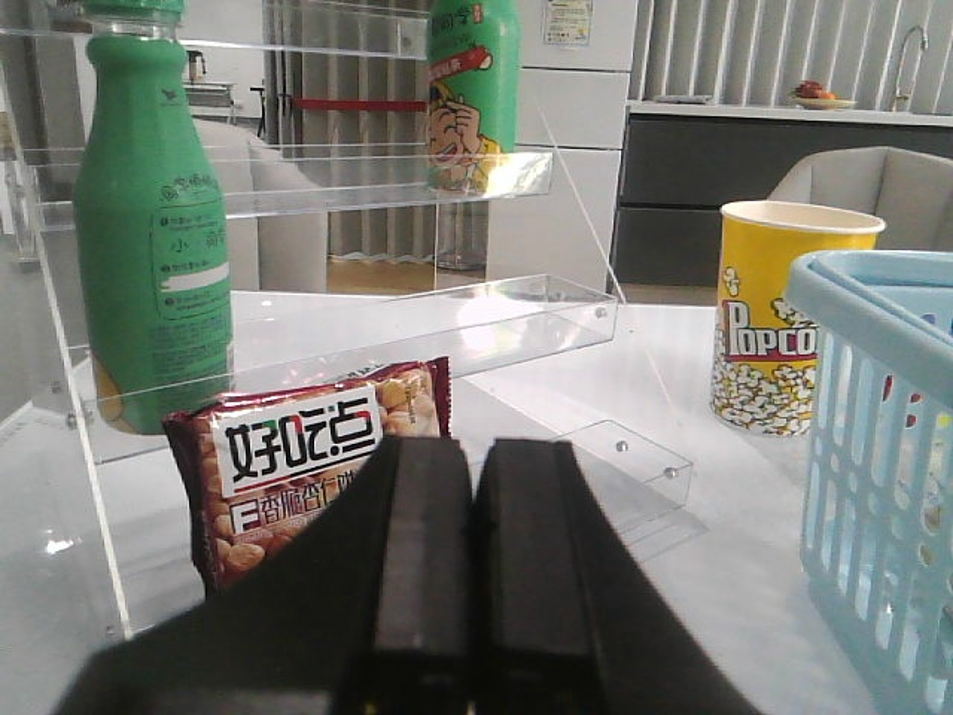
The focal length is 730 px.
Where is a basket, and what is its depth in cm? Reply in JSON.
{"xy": [879, 505], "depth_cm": 33.4}
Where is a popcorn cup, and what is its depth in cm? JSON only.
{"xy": [766, 343], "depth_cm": 57.9}
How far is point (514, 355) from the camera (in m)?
0.471
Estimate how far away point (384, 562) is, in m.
0.080
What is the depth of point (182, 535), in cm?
44.7
